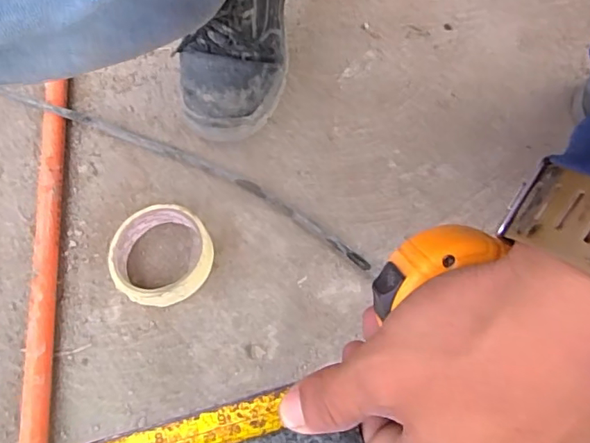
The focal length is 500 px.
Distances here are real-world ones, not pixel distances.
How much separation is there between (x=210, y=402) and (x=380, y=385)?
0.291 m

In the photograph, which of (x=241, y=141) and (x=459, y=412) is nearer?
(x=459, y=412)

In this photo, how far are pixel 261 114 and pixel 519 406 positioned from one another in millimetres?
420

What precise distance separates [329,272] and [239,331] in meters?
0.095

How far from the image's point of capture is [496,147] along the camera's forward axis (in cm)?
50.3

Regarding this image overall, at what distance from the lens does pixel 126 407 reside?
0.411 metres

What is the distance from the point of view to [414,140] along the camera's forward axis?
1.673 ft

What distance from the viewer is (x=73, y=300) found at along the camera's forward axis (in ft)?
1.499

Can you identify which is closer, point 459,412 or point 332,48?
point 459,412

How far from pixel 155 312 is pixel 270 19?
0.295 meters

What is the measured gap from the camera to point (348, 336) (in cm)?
42.6

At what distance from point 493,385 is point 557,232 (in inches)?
1.78

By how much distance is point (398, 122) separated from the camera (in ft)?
1.701

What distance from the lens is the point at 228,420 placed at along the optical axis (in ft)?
0.654

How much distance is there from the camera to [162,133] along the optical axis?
53.3 centimetres

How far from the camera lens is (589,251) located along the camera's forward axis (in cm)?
13.0

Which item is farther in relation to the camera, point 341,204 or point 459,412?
point 341,204

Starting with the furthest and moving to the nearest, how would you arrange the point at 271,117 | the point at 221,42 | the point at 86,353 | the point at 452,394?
the point at 271,117 → the point at 221,42 → the point at 86,353 → the point at 452,394

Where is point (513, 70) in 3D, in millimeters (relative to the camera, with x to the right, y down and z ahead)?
(234, -162, 538)

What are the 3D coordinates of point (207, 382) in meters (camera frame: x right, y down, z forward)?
(-0.072, 0.134, 0.418)

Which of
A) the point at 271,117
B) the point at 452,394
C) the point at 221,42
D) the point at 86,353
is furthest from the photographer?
the point at 271,117

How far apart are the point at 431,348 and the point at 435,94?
43.8cm

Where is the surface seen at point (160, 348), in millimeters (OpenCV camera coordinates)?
(-116, 110, 433)
